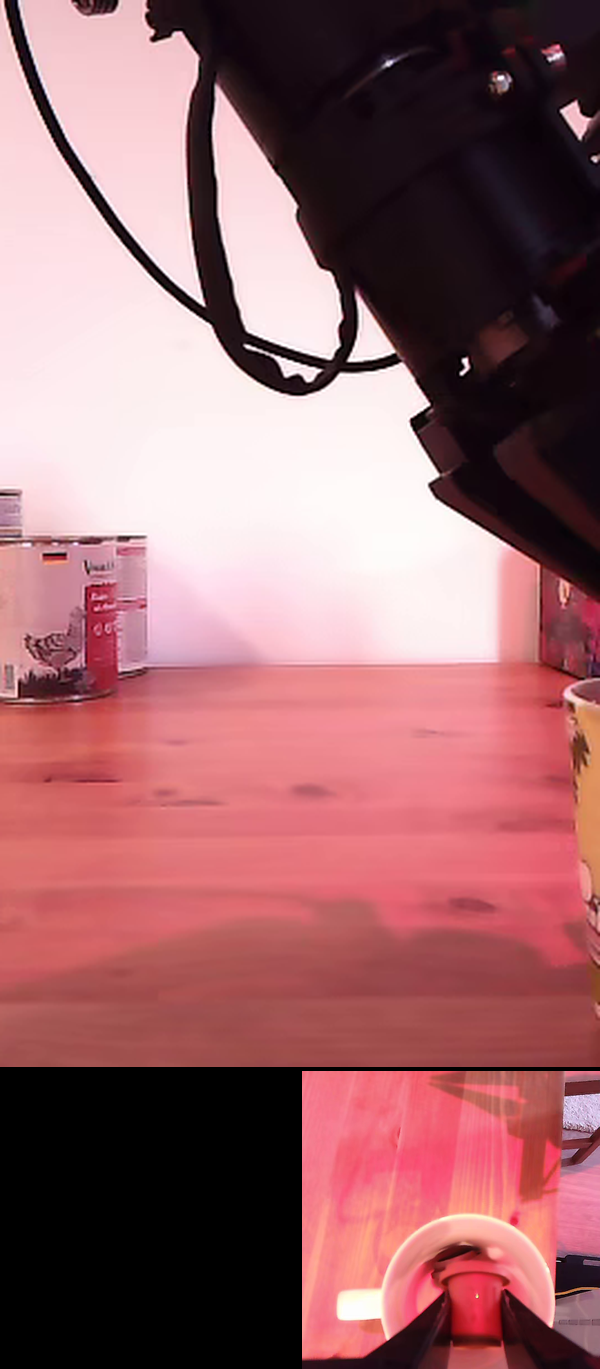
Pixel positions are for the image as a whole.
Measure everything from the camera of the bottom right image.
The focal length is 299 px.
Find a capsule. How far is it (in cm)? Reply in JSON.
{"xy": [474, 1306], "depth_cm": 10.6}
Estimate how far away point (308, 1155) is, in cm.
23.4
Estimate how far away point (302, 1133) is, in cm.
23.7
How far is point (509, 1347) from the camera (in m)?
0.104
